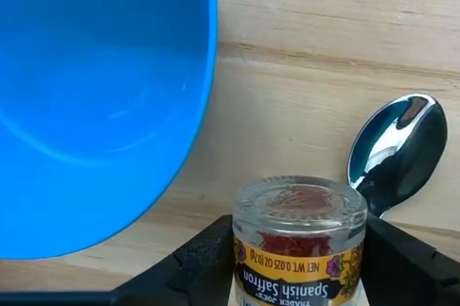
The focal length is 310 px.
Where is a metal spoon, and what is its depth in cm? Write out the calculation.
Location: (398, 156)
Endpoints: (372, 115), (424, 183)
Size in pixels = √((424 - 372)² + (183 - 115)²) = 86 px
Actual size ≈ 3.0 cm
Distance = focal length · actual size / size in pixels = 310 · 3.0 / 86 = 10.8 cm
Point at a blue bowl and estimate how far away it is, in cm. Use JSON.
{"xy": [73, 113], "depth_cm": 11.4}
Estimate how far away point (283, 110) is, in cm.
10.8
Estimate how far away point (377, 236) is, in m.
0.084
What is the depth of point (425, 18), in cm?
9.4
